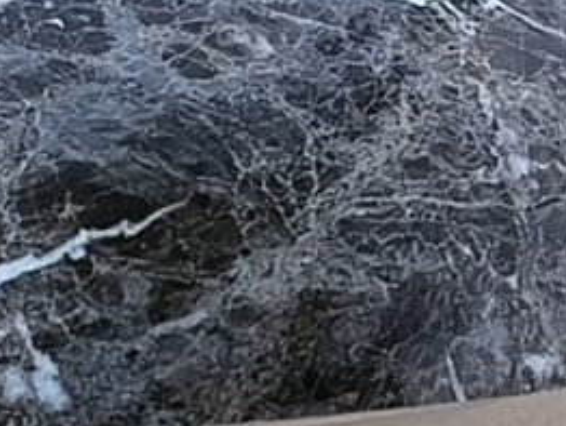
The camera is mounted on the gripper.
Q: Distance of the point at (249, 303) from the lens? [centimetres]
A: about 21.7 centimetres
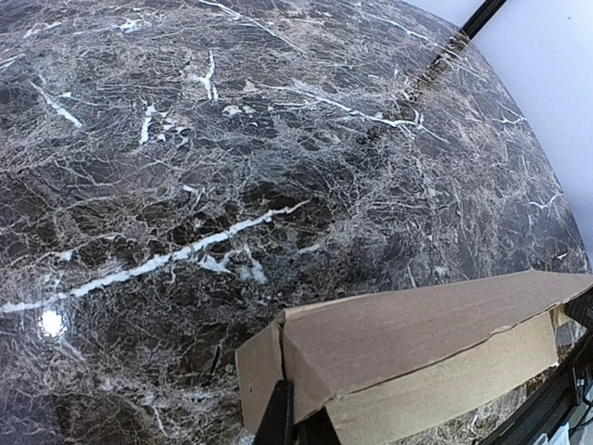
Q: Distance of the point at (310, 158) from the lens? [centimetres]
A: about 25.5 centimetres
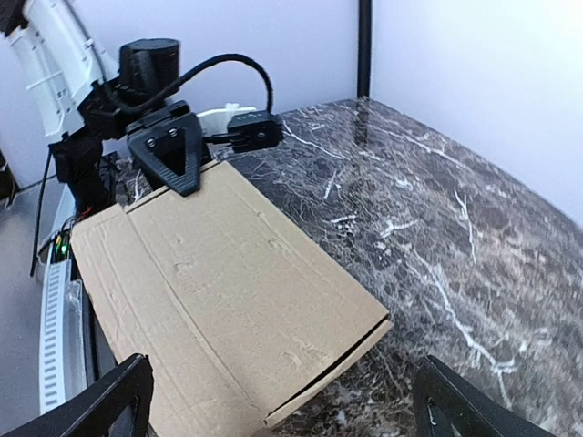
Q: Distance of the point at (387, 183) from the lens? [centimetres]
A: about 50.0 centimetres
